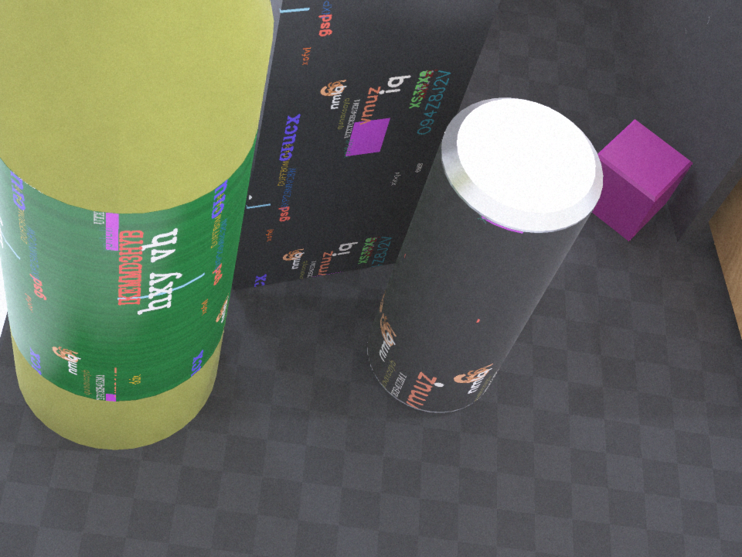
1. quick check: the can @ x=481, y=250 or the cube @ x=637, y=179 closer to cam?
The can is closer.
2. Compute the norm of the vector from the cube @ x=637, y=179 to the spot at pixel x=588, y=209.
~153 millimeters
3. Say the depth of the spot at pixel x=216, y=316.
Maybe 390 millimeters.
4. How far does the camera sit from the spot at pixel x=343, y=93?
Looks like 389 millimeters.
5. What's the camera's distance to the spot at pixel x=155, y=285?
341 millimeters or so.
